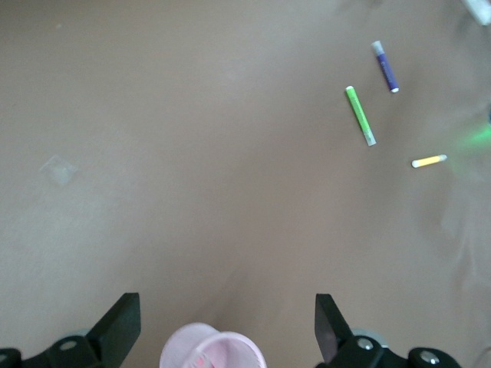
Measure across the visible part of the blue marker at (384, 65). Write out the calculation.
Physical span ~ 13.8 cm
Edges: (375, 41), (395, 92)
Span in the image = sqrt((395 - 375)**2 + (92 - 41)**2) = 55 px
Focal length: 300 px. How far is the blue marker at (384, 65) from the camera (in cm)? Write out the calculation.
Distance = focal length * physical span / span in the image = 300 * 13.8 / 55 = 75.3 cm
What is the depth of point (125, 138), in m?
0.387
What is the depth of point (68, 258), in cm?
32.4
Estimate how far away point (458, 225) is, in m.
0.686
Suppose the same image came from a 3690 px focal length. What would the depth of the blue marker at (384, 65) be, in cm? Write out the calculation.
Distance = focal length * physical span / span in the image = 3690 * 13.8 / 55 = 925.9 cm
